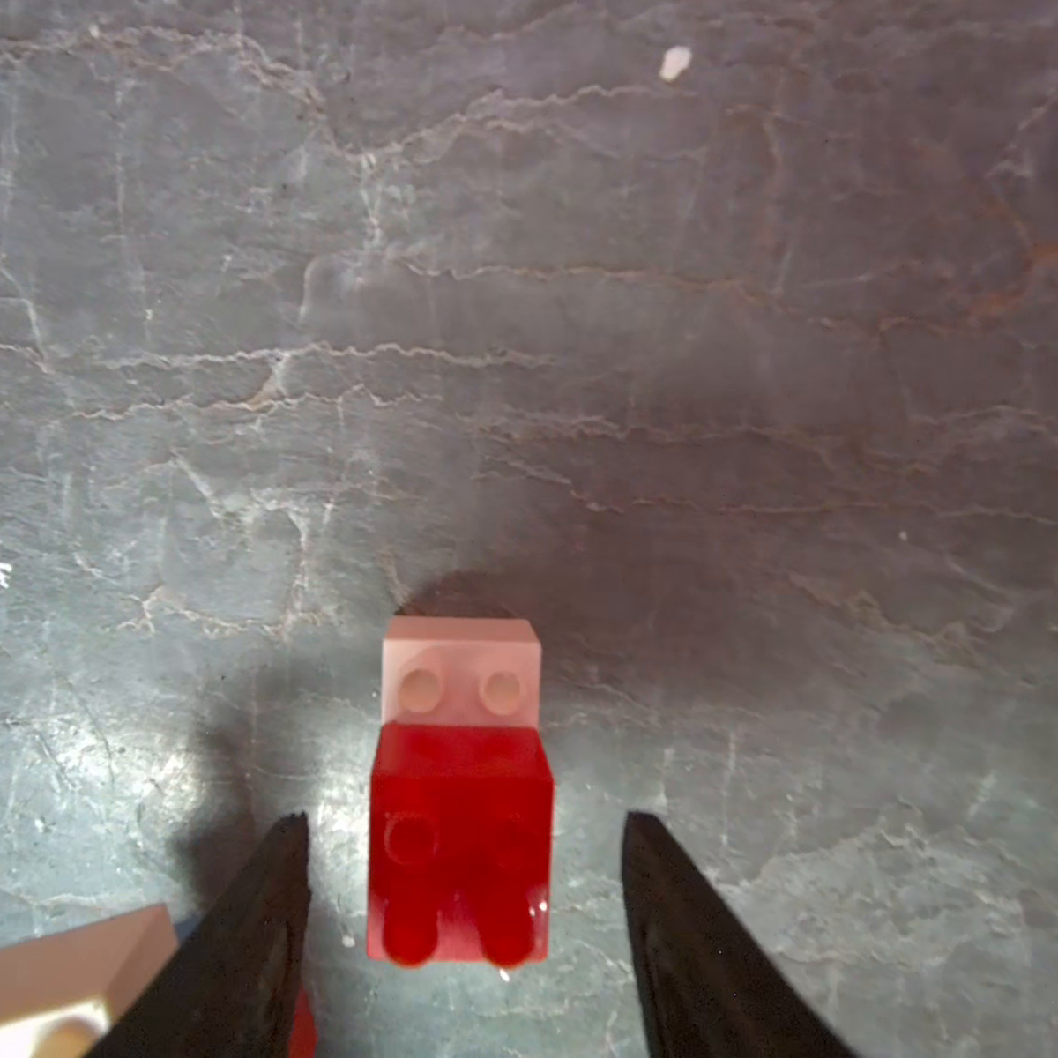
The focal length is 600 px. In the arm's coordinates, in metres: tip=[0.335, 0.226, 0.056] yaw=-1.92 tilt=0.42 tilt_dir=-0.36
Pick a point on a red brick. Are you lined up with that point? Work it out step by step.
Red brick: pixel (461, 804)
Going straight down, the gripper lands at: (461, 842)
Error right in the picture ~ 0.000 m
Error up in the picture ~ 0.005 m
Picture right, in the arm's axes = (cos(yaw), sin(yaw)) = (cos(-1.92), sin(-1.92)) = (-0.342, -0.940)
Picture up, in the arm's axes = (-sin(yaw), cos(yaw)) = (0.940, -0.342)
Move = error right * picture right + error up * picture up = 0.000 * (-0.342, -0.940) + 0.005 * (0.940, -0.342) = (0.005, -0.002) m
New position = tip + move = (0.335, 0.226) + (0.005, -0.002) = (0.340, 0.224) m
Distance to move = sqrt(0.005**2 + (-0.002)**2) = 0.005 m
Lined up (within 0.02 m)? 0.005 < 0.02, so yes
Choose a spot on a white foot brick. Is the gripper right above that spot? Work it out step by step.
White foot brick: pixel (461, 672)
Going straight down, the gripper lands at: (461, 842)
Error right in the picture ~ 0.000 m
Error up in the picture ~ 0.021 m
Picture right, in the arm's axes = (cos(yaw), sin(yaw)) = (cos(-1.92), sin(-1.92)) = (-0.342, -0.940)
Picture up, in the arm's axes = (-sin(yaw), cos(yaw)) = (0.940, -0.342)
Move = error right * picture right + error up * picture up = 0.000 * (-0.342, -0.940) + 0.021 * (0.940, -0.342) = (0.020, -0.007) m
New position = tip + move = (0.335, 0.226) + (0.020, -0.007) = (0.355, 0.219) m
Distance to move = sqrt(0.020**2 + (-0.007)**2) = 0.021 m
Lined up (within 0.02 m)? 0.021 >= 0.02, so no
